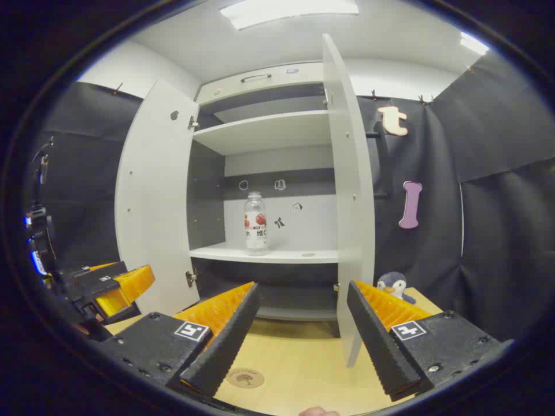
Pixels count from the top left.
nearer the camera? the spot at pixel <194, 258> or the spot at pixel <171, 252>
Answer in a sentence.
The spot at pixel <171, 252> sits closer.
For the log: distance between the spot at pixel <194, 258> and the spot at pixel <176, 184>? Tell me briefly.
Somewhere around 284 mm.
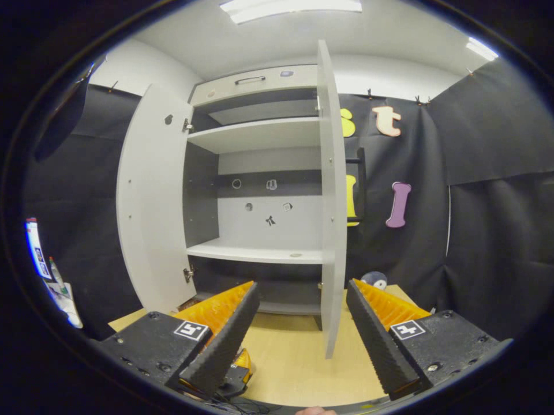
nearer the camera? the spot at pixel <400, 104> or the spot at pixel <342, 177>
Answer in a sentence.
The spot at pixel <342, 177> sits closer.
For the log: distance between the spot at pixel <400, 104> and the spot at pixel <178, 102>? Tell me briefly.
Somewhere around 1234 mm.
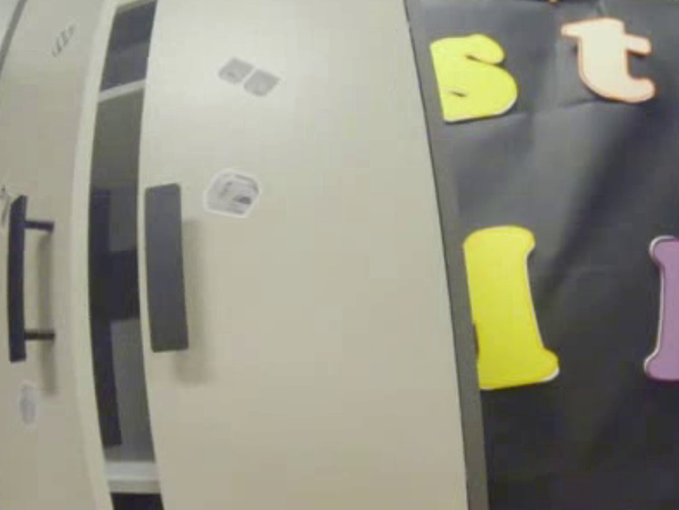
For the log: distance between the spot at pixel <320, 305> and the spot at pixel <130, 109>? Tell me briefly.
Somewhere around 354 mm.
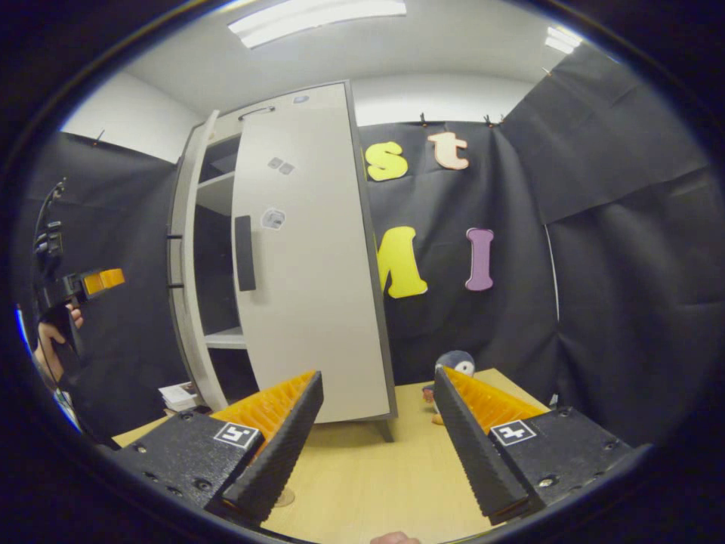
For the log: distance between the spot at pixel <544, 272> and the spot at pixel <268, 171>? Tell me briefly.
Somewhere around 1107 mm.
